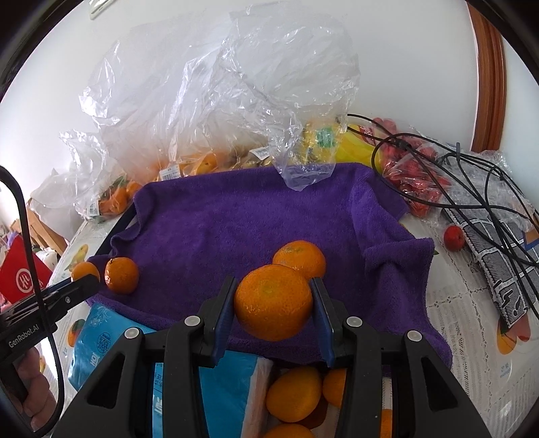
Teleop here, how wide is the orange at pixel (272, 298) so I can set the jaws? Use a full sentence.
A grasp on the orange at pixel (272, 298) requires a jaw opening of about 0.038 m.
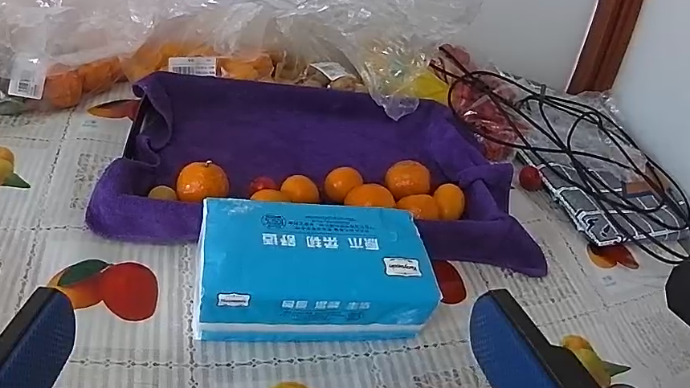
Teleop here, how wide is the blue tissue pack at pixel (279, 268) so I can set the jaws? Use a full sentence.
A grasp on the blue tissue pack at pixel (279, 268) requires a jaw opening of about 0.093 m.
